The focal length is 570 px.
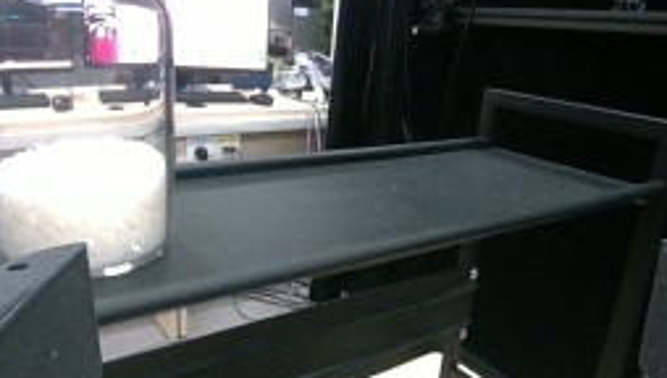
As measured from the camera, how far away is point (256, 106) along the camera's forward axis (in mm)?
1800

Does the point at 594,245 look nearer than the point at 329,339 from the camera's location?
No

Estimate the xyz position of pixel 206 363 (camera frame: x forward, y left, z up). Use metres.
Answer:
(0.290, 0.066, -0.091)

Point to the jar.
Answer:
(80,101)

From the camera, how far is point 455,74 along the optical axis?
4.549 feet

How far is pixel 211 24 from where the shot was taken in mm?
1887

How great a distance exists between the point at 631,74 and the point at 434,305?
2.940ft

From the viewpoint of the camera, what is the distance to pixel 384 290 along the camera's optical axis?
35.2 cm

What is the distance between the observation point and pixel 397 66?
140.1cm

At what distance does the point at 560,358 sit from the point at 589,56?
2.030 feet

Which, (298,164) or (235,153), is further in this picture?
(235,153)

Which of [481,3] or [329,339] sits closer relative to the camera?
[329,339]

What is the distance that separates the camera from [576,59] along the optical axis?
1160 mm

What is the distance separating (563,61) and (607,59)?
0.306ft

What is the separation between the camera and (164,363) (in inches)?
10.89

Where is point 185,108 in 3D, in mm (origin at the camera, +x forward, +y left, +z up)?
(1707, 443, 237)

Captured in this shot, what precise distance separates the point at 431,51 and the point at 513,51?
211 millimetres

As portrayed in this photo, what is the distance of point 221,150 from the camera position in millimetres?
1683
